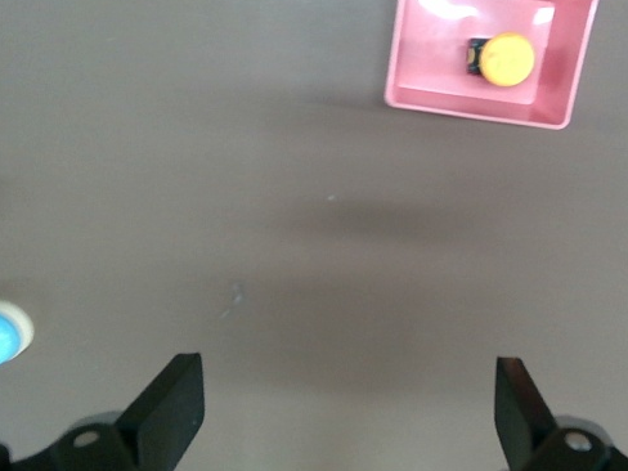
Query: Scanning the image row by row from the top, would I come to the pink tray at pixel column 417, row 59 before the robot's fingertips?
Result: yes
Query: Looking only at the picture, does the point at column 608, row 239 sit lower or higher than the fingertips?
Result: higher
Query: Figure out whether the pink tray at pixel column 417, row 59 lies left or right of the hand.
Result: right
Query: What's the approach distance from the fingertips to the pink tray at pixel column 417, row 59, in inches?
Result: 11.6 inches
